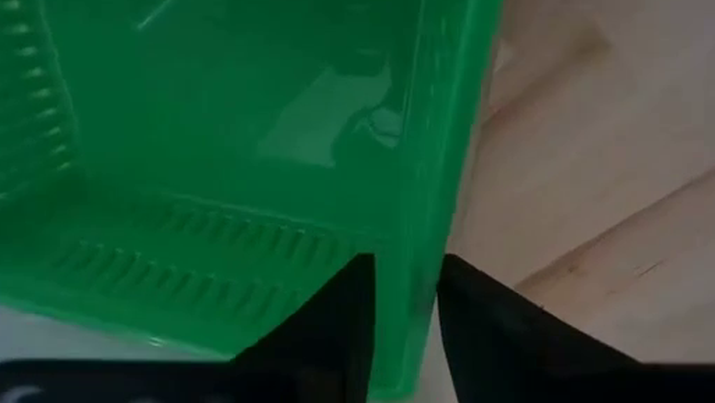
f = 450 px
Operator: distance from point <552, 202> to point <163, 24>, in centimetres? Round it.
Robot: Straight line: 19 cm.
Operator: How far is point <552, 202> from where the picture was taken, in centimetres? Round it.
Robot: That's 21 cm.
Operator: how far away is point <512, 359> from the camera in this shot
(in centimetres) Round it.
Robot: 7 cm, roughly.
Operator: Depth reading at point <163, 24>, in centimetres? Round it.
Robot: Looks like 18 cm.
